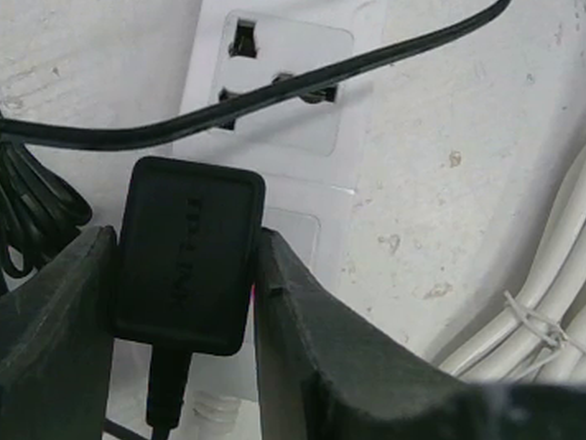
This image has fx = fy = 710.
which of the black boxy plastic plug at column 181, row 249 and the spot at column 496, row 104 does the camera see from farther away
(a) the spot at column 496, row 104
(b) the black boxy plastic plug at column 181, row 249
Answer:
(a)
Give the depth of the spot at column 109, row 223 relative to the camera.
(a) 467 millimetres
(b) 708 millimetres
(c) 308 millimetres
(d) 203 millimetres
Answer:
(d)
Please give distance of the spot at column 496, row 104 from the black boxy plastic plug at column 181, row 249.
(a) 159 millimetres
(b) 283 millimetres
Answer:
(a)
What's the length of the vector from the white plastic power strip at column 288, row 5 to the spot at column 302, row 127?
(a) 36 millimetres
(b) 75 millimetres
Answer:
(a)
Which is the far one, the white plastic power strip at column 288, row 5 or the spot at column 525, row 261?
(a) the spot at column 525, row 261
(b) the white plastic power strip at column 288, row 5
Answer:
(a)
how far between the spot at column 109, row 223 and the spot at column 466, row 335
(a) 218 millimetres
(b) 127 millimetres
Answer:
(b)
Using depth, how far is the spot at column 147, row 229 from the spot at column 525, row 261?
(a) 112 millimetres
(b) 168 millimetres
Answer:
(b)
